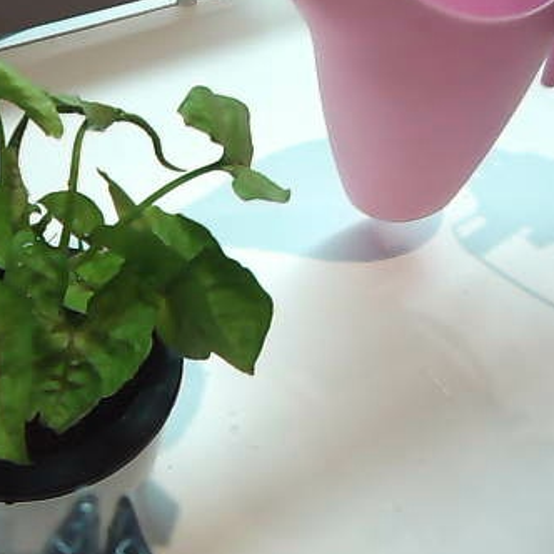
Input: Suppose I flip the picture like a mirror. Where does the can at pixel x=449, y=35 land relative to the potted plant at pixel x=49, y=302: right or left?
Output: Left
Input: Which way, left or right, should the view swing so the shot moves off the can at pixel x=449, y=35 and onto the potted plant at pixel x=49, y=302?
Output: Left
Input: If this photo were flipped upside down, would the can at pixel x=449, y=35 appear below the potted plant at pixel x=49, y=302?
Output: Yes
